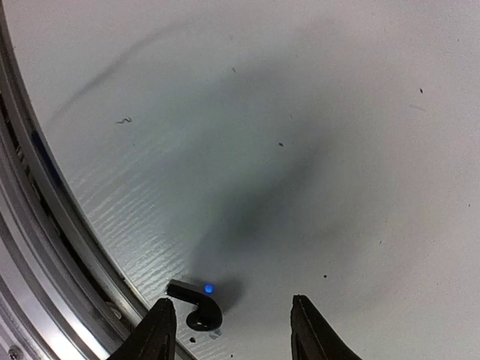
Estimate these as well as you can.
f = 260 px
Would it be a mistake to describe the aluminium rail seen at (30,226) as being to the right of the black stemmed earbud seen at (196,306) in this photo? yes
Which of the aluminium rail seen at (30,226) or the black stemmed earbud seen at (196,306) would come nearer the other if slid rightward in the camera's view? the aluminium rail
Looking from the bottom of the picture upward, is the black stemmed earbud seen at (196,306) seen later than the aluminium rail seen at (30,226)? no
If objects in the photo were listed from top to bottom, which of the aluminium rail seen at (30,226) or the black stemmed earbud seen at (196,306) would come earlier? the aluminium rail
